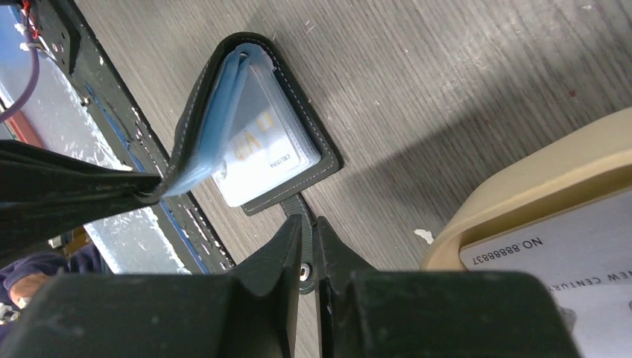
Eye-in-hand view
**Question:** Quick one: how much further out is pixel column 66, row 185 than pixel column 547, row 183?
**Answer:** 7.4 centimeters

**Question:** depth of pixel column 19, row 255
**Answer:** 12.9 centimeters

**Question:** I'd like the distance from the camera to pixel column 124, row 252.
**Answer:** 54.5 centimeters

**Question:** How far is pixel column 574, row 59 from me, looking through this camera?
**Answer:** 8.8 centimeters

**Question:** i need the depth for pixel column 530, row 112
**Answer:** 10.0 centimeters

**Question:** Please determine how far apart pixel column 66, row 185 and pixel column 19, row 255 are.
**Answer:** 3.2 centimeters

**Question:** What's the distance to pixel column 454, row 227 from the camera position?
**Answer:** 8.8 centimeters

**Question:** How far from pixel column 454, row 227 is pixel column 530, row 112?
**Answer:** 4.7 centimeters

